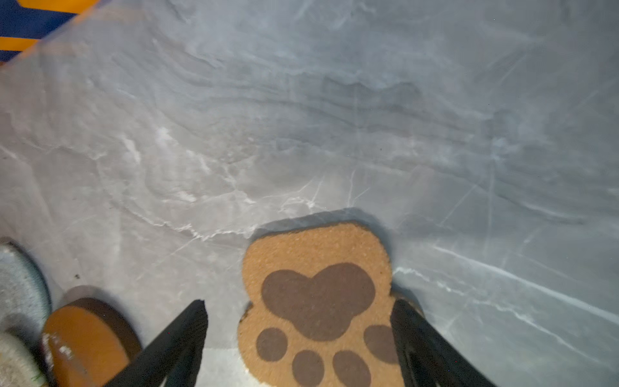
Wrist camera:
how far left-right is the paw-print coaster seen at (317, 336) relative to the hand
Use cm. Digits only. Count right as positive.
+1.0
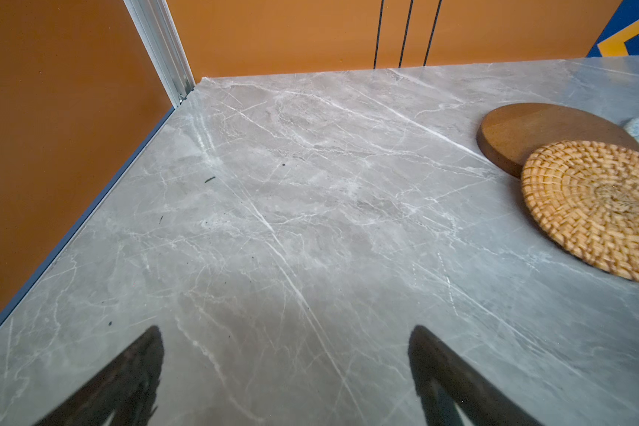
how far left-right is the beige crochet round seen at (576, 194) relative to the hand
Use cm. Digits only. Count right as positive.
+21.3
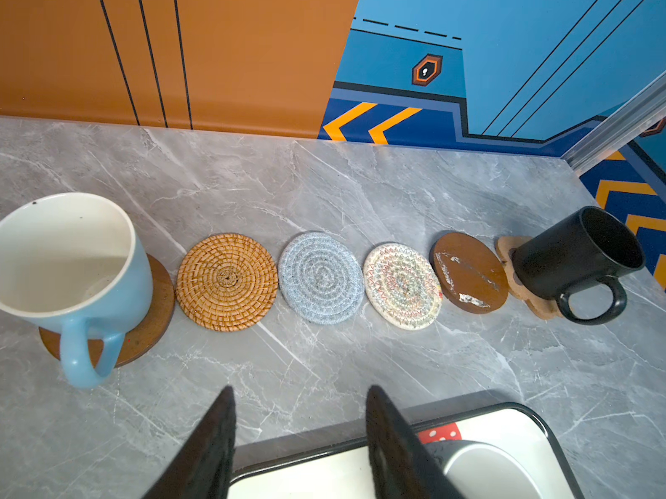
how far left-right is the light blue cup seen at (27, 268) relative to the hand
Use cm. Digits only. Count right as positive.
-18.7
